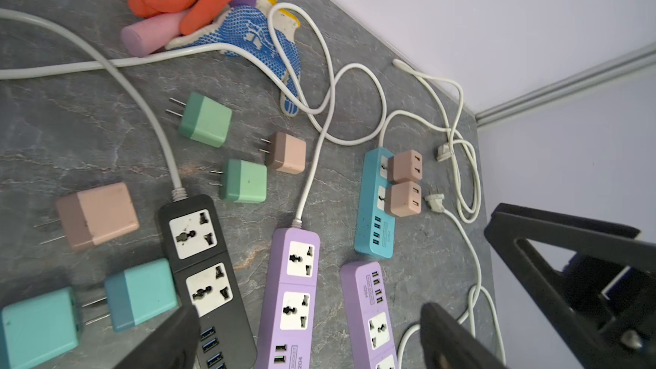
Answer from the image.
For the fingertips to be even with the black power strip at <189, 223>, the arm must advance 5.1 inches.
For the fingers to line up with the black power strip at <189, 223>, the hand should shift 4.1 inches to the left.
In this image, the teal power strip at <372, 238> sits on the gripper's right.
The axial distance from the jaws to the teal power strip at <372, 238> is 8.6 inches.
